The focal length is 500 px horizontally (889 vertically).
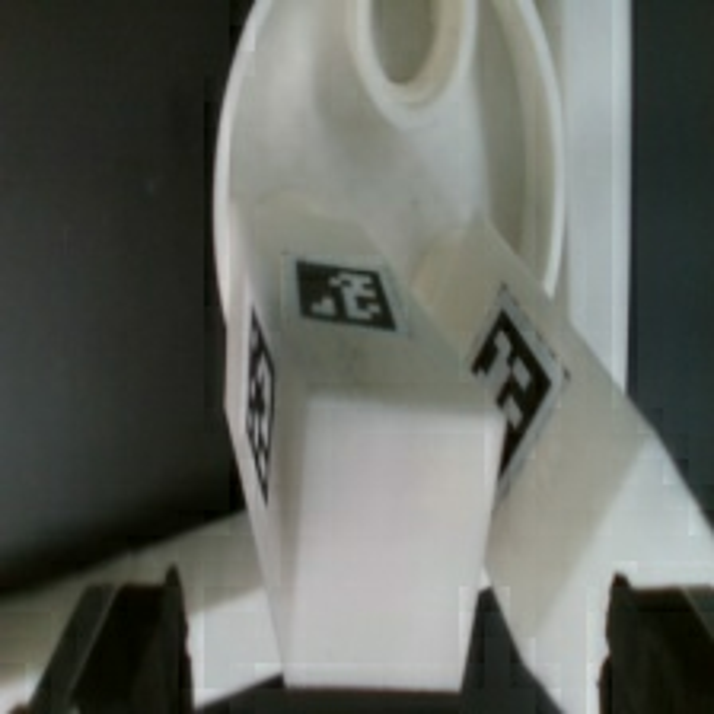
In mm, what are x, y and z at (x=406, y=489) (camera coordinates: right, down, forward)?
(8, 13, 87)

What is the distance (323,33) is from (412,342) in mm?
73

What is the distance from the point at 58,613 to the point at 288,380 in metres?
0.126

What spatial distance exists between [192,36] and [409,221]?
0.073m

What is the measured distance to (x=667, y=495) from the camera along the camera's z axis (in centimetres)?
9.9

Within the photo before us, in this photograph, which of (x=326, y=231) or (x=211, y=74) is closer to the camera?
(x=326, y=231)

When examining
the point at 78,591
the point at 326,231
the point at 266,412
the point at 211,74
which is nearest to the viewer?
the point at 266,412

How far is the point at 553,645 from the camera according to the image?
0.101 metres

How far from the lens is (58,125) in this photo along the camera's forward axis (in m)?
0.149

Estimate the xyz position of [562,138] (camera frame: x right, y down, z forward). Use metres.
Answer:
(0.057, -0.034, 0.143)

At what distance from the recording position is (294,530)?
3.42 inches

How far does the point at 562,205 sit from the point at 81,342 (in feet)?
0.498

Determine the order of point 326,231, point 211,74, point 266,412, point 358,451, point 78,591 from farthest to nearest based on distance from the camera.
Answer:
point 78,591 > point 211,74 > point 326,231 > point 266,412 > point 358,451

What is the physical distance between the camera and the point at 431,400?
0.086 m

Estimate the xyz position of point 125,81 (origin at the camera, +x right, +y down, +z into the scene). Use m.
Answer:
(-0.070, -0.045, 0.150)

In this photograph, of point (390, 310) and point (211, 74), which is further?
point (211, 74)

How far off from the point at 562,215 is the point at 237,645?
12.5 centimetres

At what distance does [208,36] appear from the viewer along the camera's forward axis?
15.1cm

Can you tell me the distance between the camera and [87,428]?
0.558ft

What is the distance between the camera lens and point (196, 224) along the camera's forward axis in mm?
162

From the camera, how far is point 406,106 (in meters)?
0.136

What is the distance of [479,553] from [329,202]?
0.086 m

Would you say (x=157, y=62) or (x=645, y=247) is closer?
(x=157, y=62)
